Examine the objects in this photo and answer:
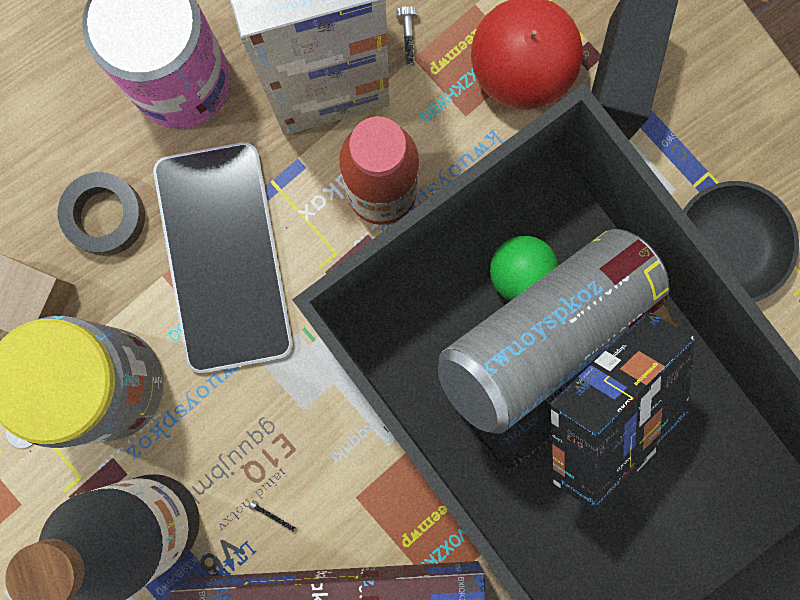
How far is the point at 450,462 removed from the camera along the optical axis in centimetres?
73.5

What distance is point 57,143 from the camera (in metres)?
0.756

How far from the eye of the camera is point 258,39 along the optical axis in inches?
22.02

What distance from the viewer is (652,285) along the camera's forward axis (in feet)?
2.068

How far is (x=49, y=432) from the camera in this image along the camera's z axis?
0.606 metres

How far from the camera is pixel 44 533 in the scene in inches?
22.88

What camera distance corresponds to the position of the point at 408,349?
741mm

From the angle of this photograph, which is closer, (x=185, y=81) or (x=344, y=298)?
(x=185, y=81)

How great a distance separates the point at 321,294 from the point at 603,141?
0.593ft

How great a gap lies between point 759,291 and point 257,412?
1.079 ft

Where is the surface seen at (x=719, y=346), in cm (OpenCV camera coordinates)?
(19.9, 2.9, 71.8)

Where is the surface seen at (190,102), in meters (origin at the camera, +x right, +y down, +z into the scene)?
(-0.127, -0.120, 0.701)

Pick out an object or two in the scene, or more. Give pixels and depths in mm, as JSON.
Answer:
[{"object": "bottle", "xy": [379, 170], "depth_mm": 615}]

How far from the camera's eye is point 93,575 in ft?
1.766

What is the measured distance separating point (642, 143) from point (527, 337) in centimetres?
22.1

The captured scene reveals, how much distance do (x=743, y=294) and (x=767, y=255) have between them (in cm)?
13.1

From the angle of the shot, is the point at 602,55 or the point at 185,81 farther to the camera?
the point at 602,55
